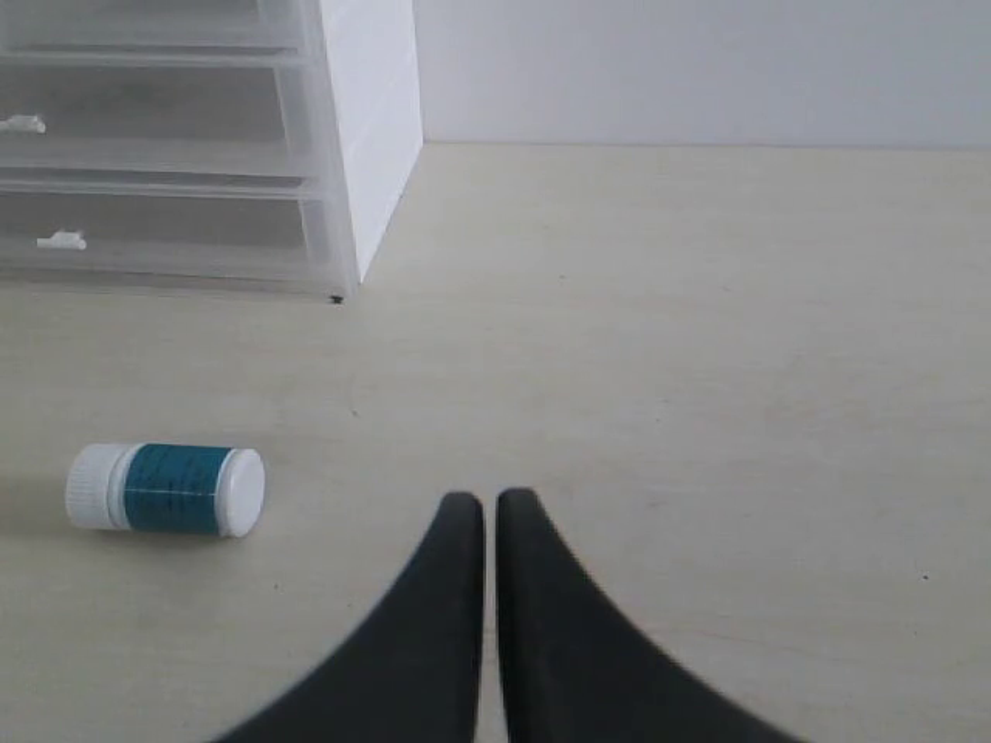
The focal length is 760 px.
Quick one: is the small teal-blue plastic bottle under 9 centimeters wide? Answer in JSON.
=> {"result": true}
